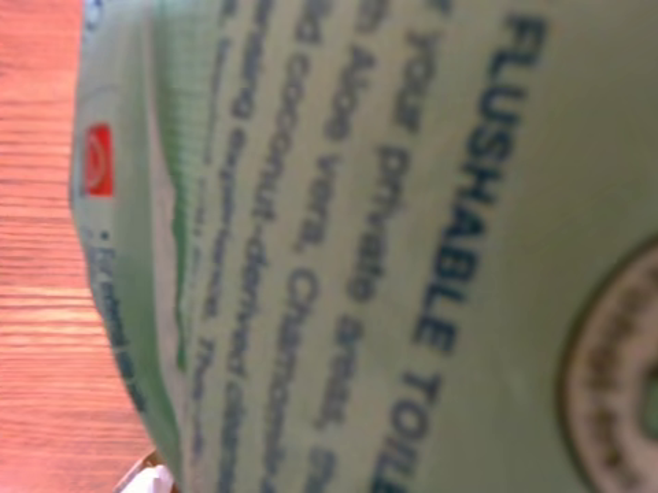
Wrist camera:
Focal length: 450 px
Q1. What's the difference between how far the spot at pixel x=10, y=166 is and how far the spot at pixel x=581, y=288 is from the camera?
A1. 20.8 centimeters.

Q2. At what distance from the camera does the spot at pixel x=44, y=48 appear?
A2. 26.0 centimeters.

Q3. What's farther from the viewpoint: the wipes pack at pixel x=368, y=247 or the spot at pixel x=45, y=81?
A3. The spot at pixel x=45, y=81.

